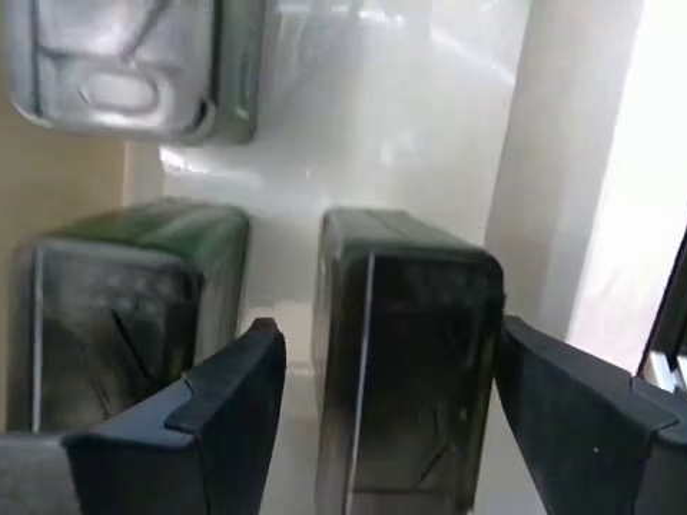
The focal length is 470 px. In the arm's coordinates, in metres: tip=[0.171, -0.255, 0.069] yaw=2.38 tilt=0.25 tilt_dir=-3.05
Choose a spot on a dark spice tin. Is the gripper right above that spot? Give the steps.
Dark spice tin: at (405, 351)
Going straight down, the gripper lands at: (387, 342)
Error right in the image: about -0.003 m
Error up in the image: about 0.006 m
Image right, in the arm's axes = (cos(yaw), sin(yaw)) = (cos(2.38), sin(2.38)) = (-0.724, 0.690)
Image up, in the arm's axes = (-sin(yaw), cos(yaw)) = (-0.690, -0.724)
Move = error right * image right + error up * image up = -0.003 * (-0.724, 0.690) + 0.006 * (-0.690, -0.724) = (-0.002, -0.006) m
Target = tip + move = (0.171, -0.255) + (-0.002, -0.006) = (0.169, -0.261) m
Length of the move = sqrt((-0.002)^2 + (-0.006)^2) = 0.006 m
Lined up (within 0.02 m)? 0.006 < 0.02, so yes
